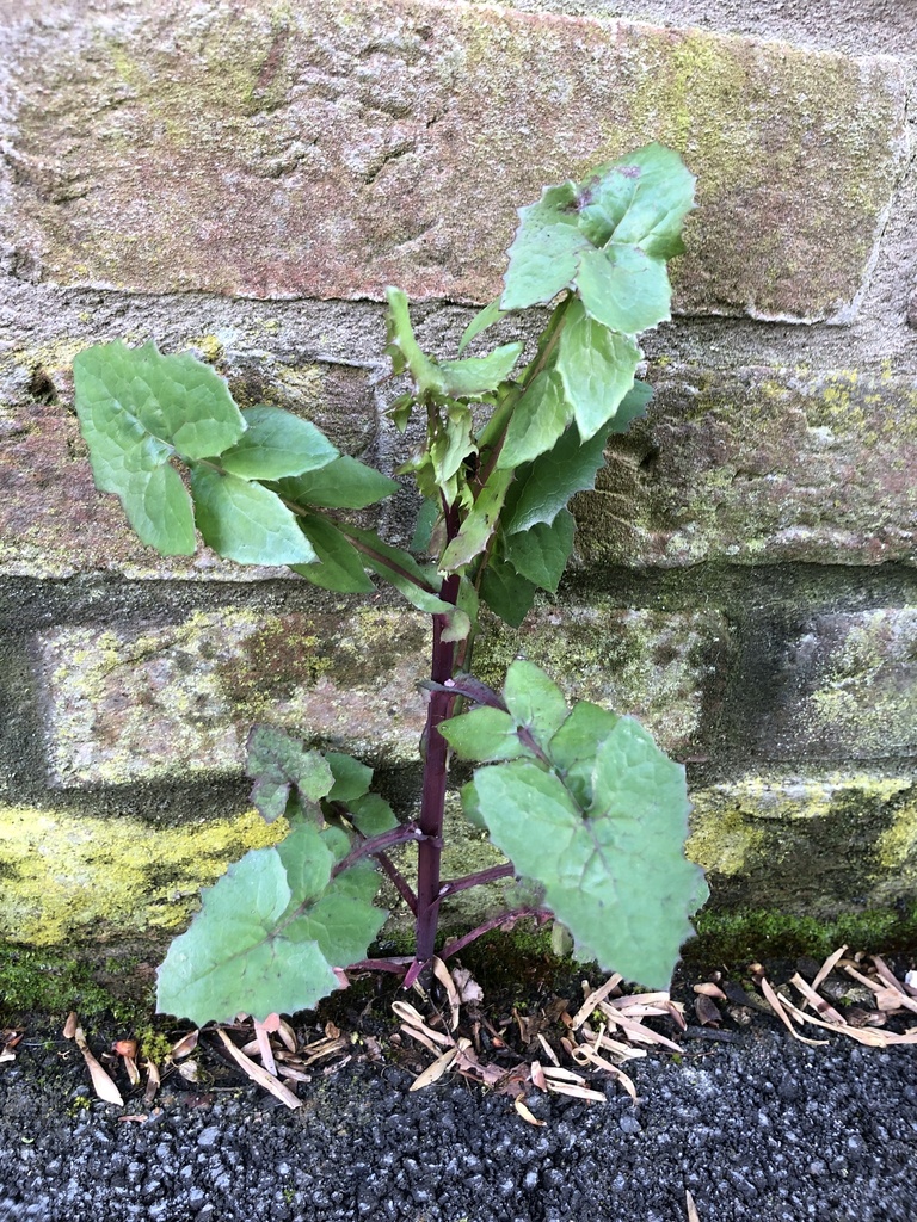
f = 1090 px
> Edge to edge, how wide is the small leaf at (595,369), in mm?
19 millimeters
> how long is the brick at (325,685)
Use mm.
238 millimeters
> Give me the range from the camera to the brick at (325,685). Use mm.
387 millimeters
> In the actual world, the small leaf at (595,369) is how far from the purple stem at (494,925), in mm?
208 millimeters
